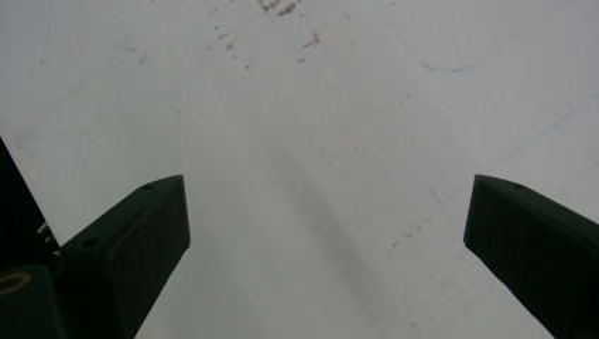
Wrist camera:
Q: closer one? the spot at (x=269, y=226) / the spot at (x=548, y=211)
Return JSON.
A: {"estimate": "spot at (x=548, y=211)"}
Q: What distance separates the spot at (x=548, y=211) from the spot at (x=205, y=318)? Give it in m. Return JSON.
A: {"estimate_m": 0.213}
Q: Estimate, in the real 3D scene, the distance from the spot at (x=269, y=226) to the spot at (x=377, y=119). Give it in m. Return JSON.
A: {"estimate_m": 0.114}
